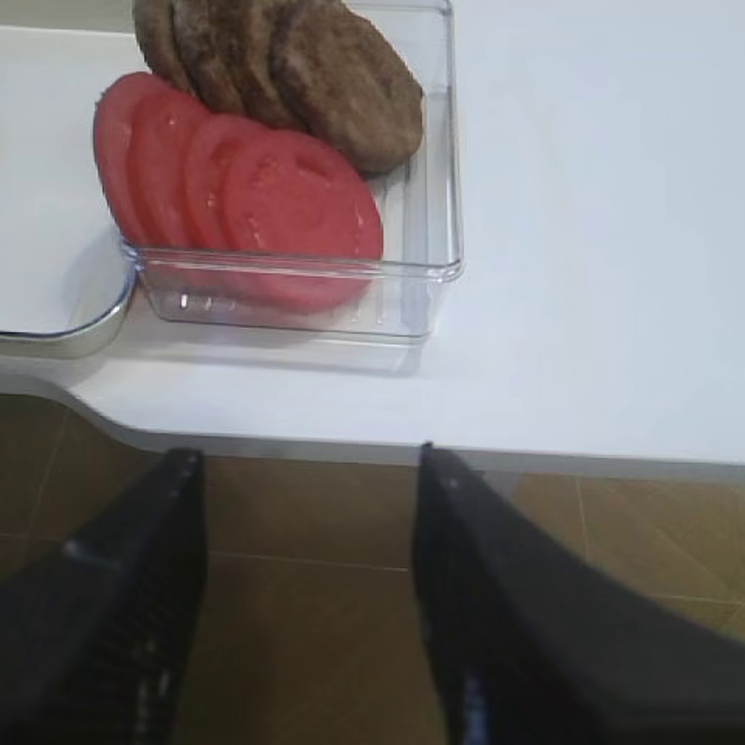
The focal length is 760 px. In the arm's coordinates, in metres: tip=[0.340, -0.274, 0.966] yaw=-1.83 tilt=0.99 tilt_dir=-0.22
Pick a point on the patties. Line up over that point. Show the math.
Patties: pixel (311, 61)
Going straight down, the gripper lands at: (334, 697)
Error right in the picture ≈ -0.005 m
Error up in the picture ≈ 0.260 m
Picture right, in the arm's axes = (cos(yaw), sin(yaw)) = (cos(-1.83), sin(-1.83)) = (-0.256, -0.967)
Picture up, in the arm's axes = (-sin(yaw), cos(yaw)) = (0.967, -0.256)
Move = error right × picture right + error up × picture up = -0.005 × (-0.256, -0.967) + 0.260 × (0.967, -0.256) = (0.253, -0.062) m
Goal = tip + move = (0.340, -0.274) + (0.253, -0.062) = (0.593, -0.336) m
Length of the move = √(0.253² + (-0.062)²) = 0.260 m
Lined up before the move (within 0.02 m)? 0.260 ≥ 0.02, so no
